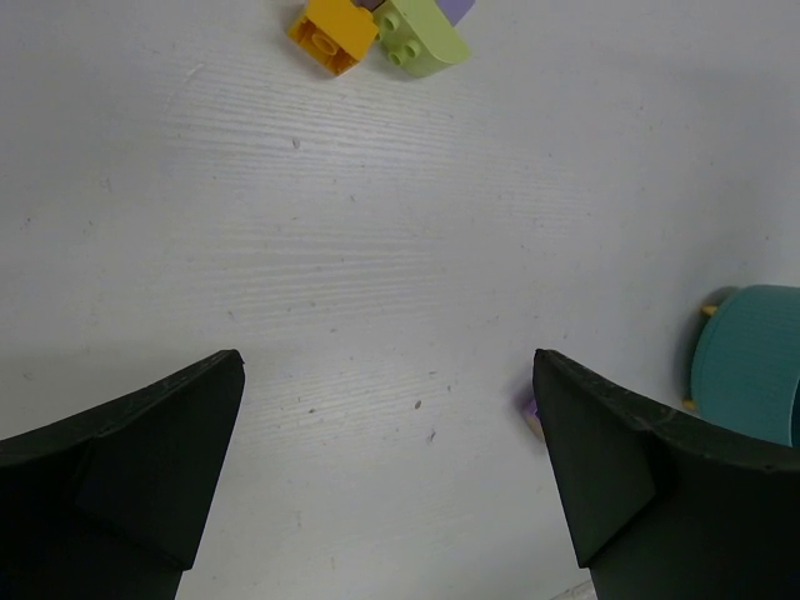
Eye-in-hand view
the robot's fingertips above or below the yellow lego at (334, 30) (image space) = below
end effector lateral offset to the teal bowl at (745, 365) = right 0.278 m
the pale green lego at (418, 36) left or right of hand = right
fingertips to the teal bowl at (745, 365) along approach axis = 0.123 m
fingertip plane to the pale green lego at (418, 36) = 0.171 m
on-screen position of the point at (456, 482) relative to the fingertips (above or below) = below
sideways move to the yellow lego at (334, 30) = left 0.025 m
